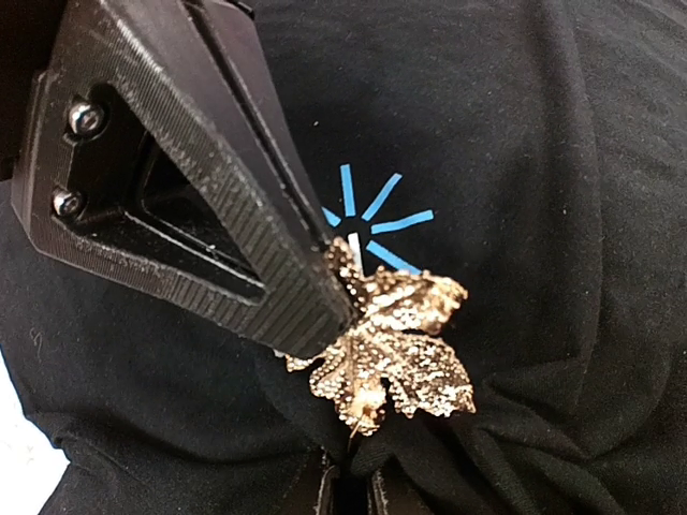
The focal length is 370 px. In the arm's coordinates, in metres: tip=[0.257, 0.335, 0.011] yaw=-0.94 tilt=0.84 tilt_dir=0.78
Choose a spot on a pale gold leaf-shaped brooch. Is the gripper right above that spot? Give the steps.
Pale gold leaf-shaped brooch: at (398, 343)
Spot straight below the gripper: (350, 442)
Offset right in the picture ~ 0.016 m
Offset up in the picture ~ 0.023 m
Picture right, in the arm's axes = (cos(yaw), sin(yaw)) = (cos(-0.94), sin(-0.94)) = (0.590, -0.808)
Picture up, in the arm's axes = (-sin(yaw), cos(yaw)) = (0.808, 0.590)
Move = offset right * picture right + offset up * picture up = 0.016 * (0.590, -0.808) + 0.023 * (0.808, 0.590) = (0.028, 0.001) m
Goal = tip + move = (0.257, 0.335) + (0.028, 0.001) = (0.285, 0.336) m
Distance to move = sqrt(0.028**2 + 0.001**2) = 0.028 m
Lined up (within 0.02 m)? 0.028 >= 0.02, so no
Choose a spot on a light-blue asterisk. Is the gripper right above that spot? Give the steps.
Light-blue asterisk: at (366, 214)
Spot straight below the gripper: (350, 442)
Offset right in the picture ~ 0.007 m
Offset up in the picture ~ 0.072 m
Picture right, in the arm's axes = (cos(yaw), sin(yaw)) = (cos(-0.94), sin(-0.94)) = (0.590, -0.808)
Picture up, in the arm's axes = (-sin(yaw), cos(yaw)) = (0.808, 0.590)
Move = offset right * picture right + offset up * picture up = 0.007 * (0.590, -0.808) + 0.072 * (0.808, 0.590) = (0.062, 0.037) m
Goal = tip + move = (0.257, 0.335) + (0.062, 0.037) = (0.319, 0.372) m
Distance to move = sqrt(0.062**2 + 0.037**2) = 0.072 m
Lined up (within 0.02 m)? 0.072 >= 0.02, so no
